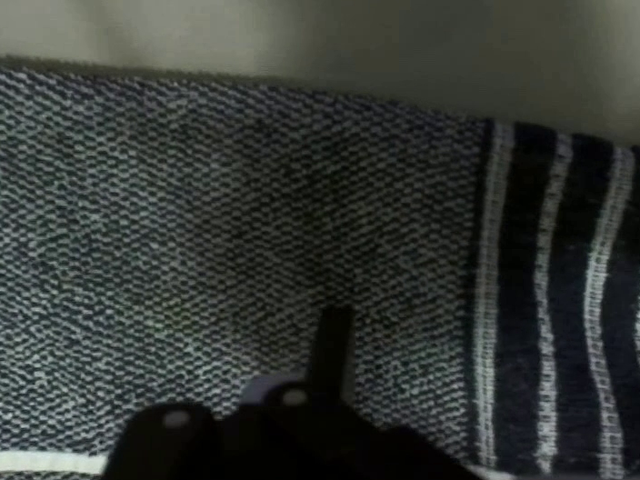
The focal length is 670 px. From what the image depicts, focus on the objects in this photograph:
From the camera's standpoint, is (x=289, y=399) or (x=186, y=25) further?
(x=186, y=25)

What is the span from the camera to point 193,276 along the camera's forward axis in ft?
0.787

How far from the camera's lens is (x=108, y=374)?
24.4 cm

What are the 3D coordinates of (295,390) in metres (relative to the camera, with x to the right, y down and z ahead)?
(-0.004, 0.026, 0.116)

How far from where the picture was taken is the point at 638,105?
0.712ft

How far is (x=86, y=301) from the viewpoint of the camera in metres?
0.244

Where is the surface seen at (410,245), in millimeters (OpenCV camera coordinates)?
(31, 2, 224)

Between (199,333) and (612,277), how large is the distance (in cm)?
14.5

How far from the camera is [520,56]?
0.729ft

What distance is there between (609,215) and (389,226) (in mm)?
75

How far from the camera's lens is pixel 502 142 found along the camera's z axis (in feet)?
0.717

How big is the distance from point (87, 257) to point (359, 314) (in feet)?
0.314

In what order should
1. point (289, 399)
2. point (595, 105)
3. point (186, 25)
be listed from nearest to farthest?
point (289, 399) < point (595, 105) < point (186, 25)

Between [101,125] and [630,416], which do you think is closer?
[630,416]

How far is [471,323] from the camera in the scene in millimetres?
224

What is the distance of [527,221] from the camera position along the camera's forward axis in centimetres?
21.9

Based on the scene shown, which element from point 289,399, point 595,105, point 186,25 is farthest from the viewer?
point 186,25

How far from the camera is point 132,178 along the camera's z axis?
0.792ft

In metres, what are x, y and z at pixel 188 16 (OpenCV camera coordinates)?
(-0.044, -0.076, 0.240)

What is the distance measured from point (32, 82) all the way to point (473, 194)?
15.4 centimetres

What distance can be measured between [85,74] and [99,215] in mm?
50

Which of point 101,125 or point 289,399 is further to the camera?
point 101,125

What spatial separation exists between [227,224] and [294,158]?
32 mm
